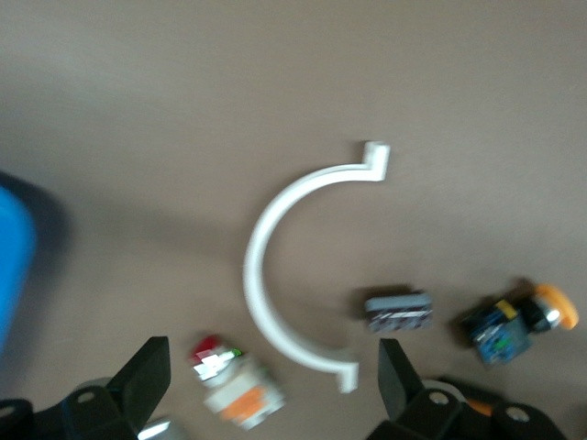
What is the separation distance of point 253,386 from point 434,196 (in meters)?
0.204

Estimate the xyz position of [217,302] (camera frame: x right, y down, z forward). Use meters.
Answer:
(-0.063, 0.064, 0.286)

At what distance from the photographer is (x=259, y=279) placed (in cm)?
26.1

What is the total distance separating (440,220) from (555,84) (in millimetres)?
132

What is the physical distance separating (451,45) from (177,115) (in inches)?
8.12

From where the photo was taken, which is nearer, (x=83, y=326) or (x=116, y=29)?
(x=116, y=29)

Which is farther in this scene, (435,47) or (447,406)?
(435,47)

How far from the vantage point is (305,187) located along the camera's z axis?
0.818ft

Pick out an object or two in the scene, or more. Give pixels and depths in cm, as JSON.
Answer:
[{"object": "white curved strip", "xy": [254, 274], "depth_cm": 25.7}]

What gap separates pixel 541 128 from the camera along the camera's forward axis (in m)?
0.274

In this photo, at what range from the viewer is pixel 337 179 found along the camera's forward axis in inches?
9.82

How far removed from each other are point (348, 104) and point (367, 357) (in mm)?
208

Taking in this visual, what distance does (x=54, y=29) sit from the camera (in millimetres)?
240

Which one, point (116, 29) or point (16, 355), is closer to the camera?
point (116, 29)

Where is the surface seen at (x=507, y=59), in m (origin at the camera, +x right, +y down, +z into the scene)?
(0.157, -0.123, 0.262)

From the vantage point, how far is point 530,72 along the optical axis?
0.870 ft

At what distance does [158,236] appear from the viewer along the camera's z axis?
272 mm

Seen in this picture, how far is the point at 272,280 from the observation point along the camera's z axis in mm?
284
